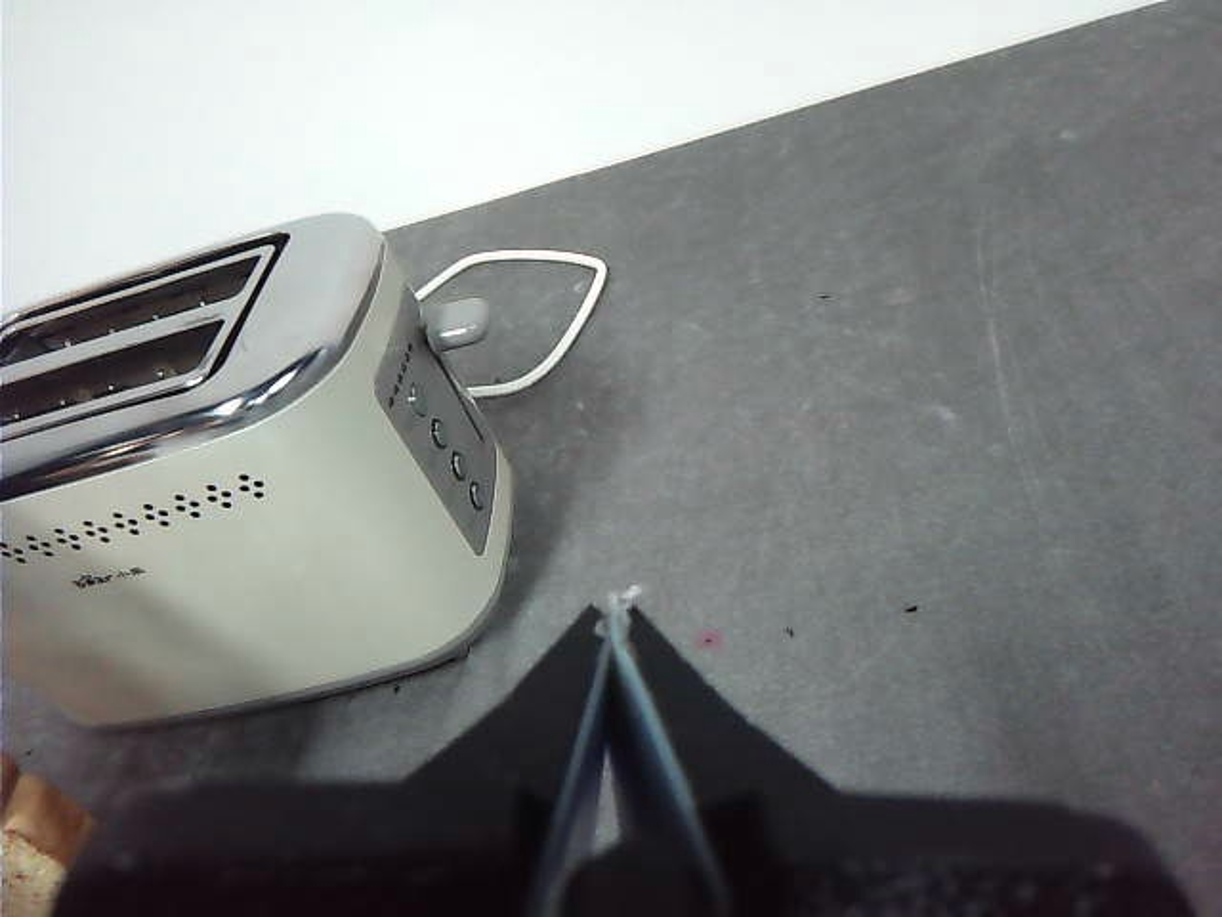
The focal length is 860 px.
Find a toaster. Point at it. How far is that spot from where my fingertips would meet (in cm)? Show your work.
Where the fingertips would meet: pixel (625, 621), depth ≈ 13.4 cm
Toaster: pixel (256, 488), depth ≈ 32.2 cm
Ahead = object depth − fingertip depth = 32.2 − 13.4 = 18.8 cm
Right of the fingertips ≈ -13.8 cm
Down from the fingertips ≈ -1.4 cm
Total distance = √(ahead² + right² + down²) = √(18.8² + (-13.8)² + (-1.4)²) = 23.4 cm
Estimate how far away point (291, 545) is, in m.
0.34
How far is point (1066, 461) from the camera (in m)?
0.40
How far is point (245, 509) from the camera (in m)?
0.33
